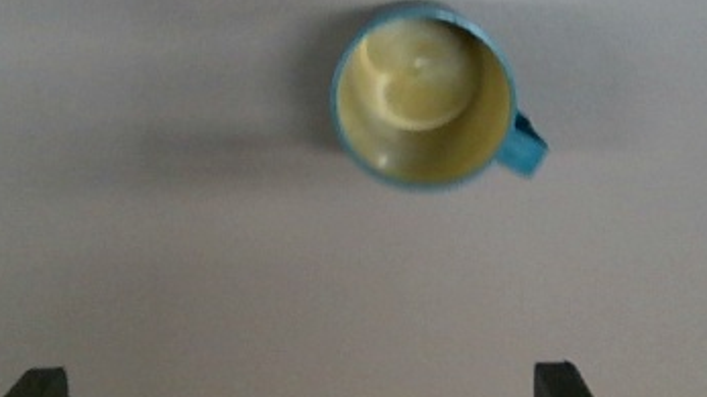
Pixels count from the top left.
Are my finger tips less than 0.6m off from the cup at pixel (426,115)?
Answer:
yep
